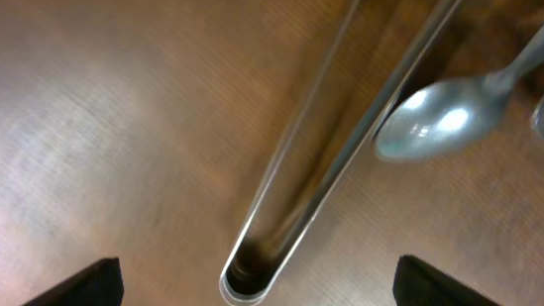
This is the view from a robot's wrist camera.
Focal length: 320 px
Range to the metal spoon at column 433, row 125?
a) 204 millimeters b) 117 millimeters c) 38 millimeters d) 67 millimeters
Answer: b
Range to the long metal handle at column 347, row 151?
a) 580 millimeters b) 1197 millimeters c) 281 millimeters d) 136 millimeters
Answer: d
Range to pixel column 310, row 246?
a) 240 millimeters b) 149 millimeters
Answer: b
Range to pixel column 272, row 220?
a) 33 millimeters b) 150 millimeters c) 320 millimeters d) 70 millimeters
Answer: b
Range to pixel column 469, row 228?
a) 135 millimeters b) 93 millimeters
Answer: a
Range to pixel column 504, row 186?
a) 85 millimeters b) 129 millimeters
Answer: b
